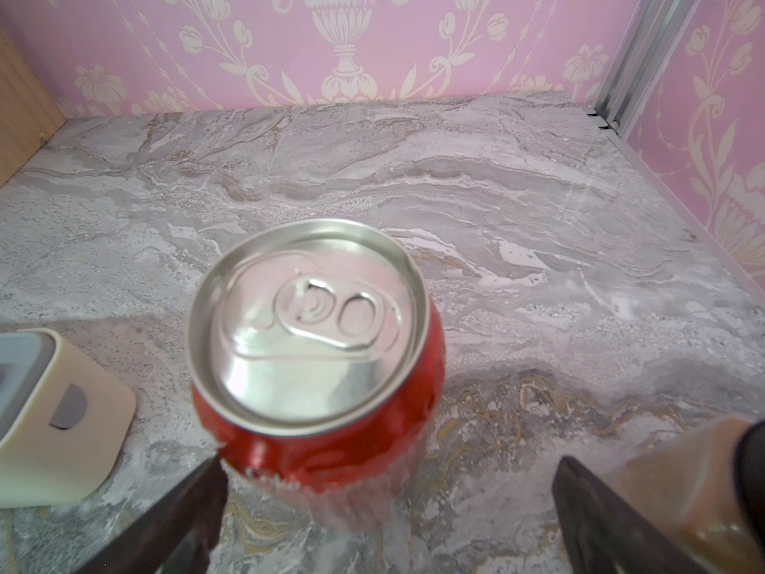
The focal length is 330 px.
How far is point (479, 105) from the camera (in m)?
0.385
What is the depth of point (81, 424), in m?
0.144
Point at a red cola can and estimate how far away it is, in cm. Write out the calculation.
Pixel: (316, 334)
Opposite edges: (187, 329), (437, 402)
Size in the image = sqrt((437 - 187)^2 + (402 - 329)^2) = 260 px
Real size: about 5.8 cm
Distance = focal length * real size / size in the image = 330 * 5.8 / 260 = 7.4 cm
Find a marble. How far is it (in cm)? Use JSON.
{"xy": [611, 338], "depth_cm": 20.1}
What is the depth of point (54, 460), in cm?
13.4
